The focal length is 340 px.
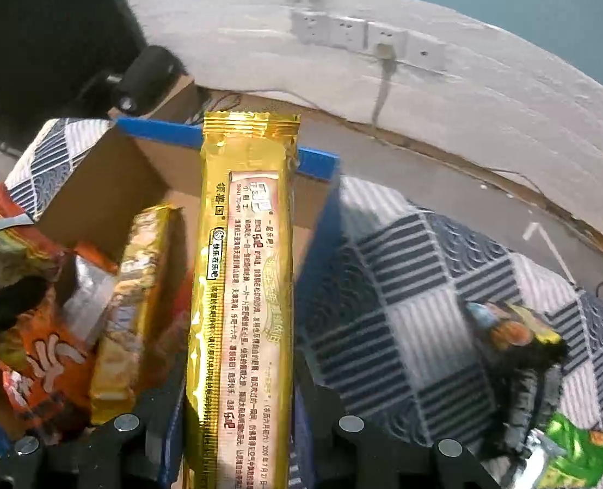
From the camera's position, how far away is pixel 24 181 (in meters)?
0.38

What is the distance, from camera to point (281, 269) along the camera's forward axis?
0.337ft

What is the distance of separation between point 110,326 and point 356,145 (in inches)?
30.67

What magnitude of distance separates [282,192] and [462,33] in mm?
665

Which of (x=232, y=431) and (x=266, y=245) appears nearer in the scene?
(x=232, y=431)

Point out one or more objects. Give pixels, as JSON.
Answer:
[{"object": "green packet", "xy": [580, 452]}]

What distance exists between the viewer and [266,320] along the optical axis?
96 millimetres

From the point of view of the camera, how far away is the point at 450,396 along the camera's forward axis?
9.91 inches

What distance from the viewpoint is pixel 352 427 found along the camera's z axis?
0.237 feet

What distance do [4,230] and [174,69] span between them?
0.95m

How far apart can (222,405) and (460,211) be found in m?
0.81

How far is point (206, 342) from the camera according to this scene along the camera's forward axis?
0.09m

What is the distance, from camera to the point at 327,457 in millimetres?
66

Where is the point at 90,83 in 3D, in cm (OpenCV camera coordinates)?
(-56.2, -47.9, 73.2)

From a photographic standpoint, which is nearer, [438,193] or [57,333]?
[57,333]

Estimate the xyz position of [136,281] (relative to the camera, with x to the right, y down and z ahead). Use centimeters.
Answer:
(-13.7, 2.9, 25.5)

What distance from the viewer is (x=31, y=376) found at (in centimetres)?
16.4

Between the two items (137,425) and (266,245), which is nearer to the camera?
(137,425)
